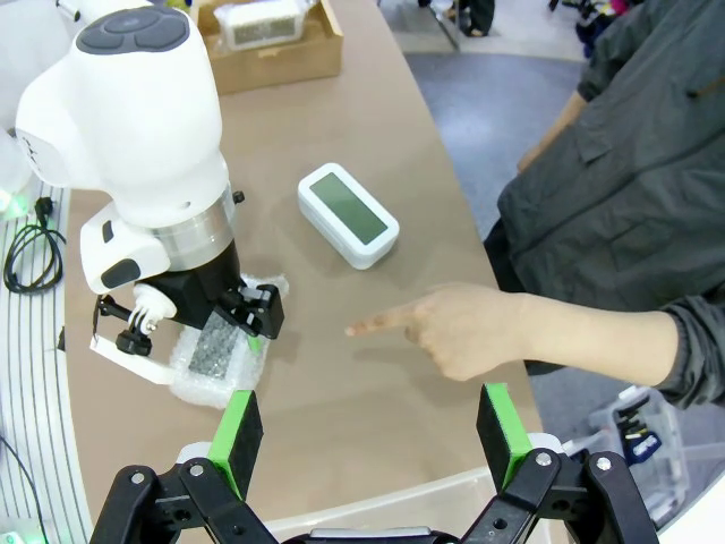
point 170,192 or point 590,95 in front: Point 170,192
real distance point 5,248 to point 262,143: 23.2 inches
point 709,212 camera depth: 13.0 inches
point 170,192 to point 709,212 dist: 19.9 inches
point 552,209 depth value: 21.9 inches
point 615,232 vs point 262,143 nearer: Point 615,232
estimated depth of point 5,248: 23.9 inches
